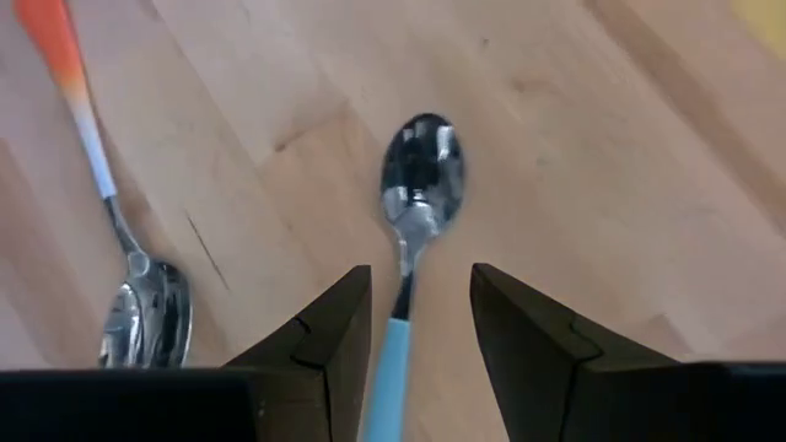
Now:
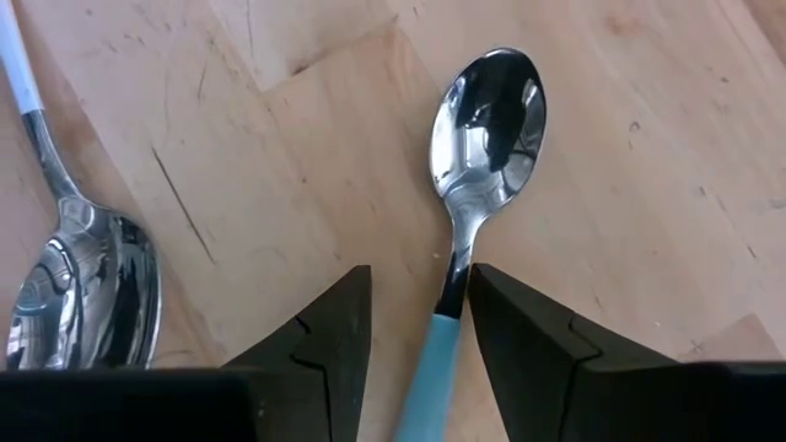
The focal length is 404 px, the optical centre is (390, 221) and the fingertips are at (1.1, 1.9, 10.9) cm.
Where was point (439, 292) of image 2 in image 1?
[393, 303]
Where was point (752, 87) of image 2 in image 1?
[640, 120]
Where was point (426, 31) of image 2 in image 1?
[371, 107]
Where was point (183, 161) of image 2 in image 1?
[208, 221]
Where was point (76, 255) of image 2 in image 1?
[139, 293]
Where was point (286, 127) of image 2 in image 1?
[275, 190]
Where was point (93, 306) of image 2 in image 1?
[150, 326]
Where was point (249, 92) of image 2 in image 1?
[248, 167]
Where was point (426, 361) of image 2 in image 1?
[384, 360]
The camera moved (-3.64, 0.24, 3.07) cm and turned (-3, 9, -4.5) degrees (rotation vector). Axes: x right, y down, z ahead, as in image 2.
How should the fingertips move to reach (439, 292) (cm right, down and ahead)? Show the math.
Same point in image 1: (393, 303)
Lens distortion: small
With the camera's turn undone = (393, 303) rotated by (3, -9, 4.5) degrees = (324, 280)
Parallax in x = 324 − 439 = -115 px
Pixels from centre = 324 − 390 = -66 px
Depth = (focal length × move right − pixels from centre × move ahead) ÷ parallax = (404 × (-3.64) − (-66) × 3.07) ÷ (-115) = (-1470.56 − (-202.62)) ÷ (-115) = -1267.94 ÷ (-115) = 11.0 cm
Right of the camera = (x − centre x) × depth ÷ focal length = (439 − 390) × 11.0 ÷ 404 = 1.3 cm
Down from the camera = (y − centre y) × depth ÷ focal length = (292 − 221) × 11.0 ÷ 404 = 1.9 cm
From the fingertips = (right, down, depth) − fingertips = (1.3, 1.9, 11.0) − (1.1, 1.9, 10.9) = (0.2, 0.0, 0.1) cm
Between the fingers? yes
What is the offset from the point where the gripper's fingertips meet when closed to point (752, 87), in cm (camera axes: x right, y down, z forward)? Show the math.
Same point in image 1: (640, 120)
Lens distortion: small
With the camera's turn undone = (640, 120) rotated by (3, -9, 4.5) degrees = (569, 123)
Parallax in x = 569 − 752 = -183 px
Pixels from centre = 569 − 390 = 179 px
Depth = (focal length × move right − pixels from centre × move ahead) ÷ parallax = (404 × (-3.64) − 179 × 3.07) ÷ (-183) = (-1470.56 − 549.53) ÷ (-183) = -2020.09 ÷ (-183) = 11.0 cm
Right of the camera ≈ 10.0 cm
Down from the camera ≈ -3.7 cm
From the fingertips = (right, down, depth) − fingertips = (10.0, -3.7, 11.0) − (1.1, 1.9, 10.9) = (8.9, -5.6, 0.1) cm
Between the fingers? no
